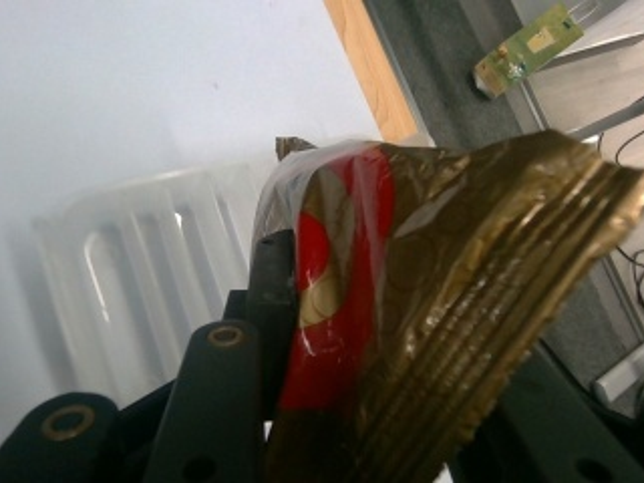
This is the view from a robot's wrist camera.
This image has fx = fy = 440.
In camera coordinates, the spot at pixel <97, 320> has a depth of 26.6 cm.
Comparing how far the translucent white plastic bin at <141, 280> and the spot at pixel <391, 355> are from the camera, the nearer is the spot at pixel <391, 355>.
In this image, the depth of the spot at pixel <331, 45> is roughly 39.2 cm.
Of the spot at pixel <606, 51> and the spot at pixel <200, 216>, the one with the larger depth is the spot at pixel <606, 51>.
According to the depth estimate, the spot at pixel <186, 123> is 31.8 cm from the camera.
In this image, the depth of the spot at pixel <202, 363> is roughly 6.7 cm.
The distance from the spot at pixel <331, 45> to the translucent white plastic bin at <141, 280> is 26.2 cm.
